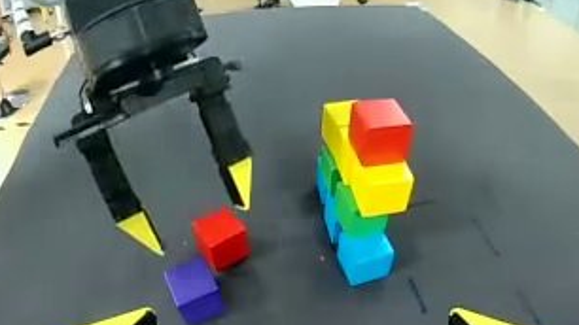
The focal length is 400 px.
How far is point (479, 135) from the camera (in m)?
0.43
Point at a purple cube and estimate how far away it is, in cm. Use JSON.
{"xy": [192, 290], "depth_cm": 24.0}
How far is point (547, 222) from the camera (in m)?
0.33
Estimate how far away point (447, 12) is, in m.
3.03
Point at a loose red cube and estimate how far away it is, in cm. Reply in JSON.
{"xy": [222, 237], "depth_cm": 27.3}
